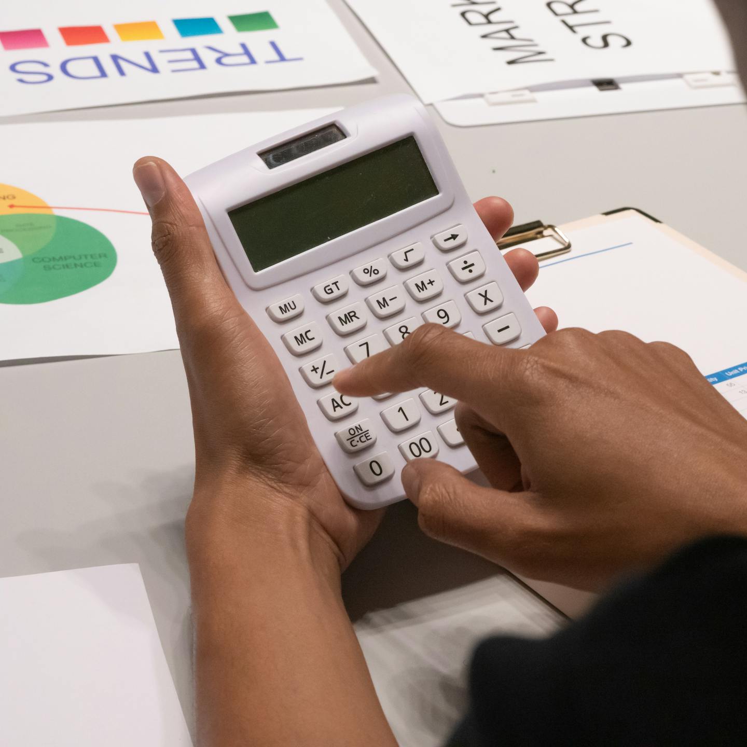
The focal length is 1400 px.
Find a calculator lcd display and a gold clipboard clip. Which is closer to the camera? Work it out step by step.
Calculator lcd display: pixel (334, 204), depth ~ 54.5 cm
Gold clipboard clip: pixel (535, 235), depth ~ 66.6 cm
Compare the depths: 54.5 < 66.6
Answer: calculator lcd display
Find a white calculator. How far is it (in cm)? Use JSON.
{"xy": [361, 275], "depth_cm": 54.0}
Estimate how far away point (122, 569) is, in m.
0.50
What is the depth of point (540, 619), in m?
0.50
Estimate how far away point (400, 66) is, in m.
0.83
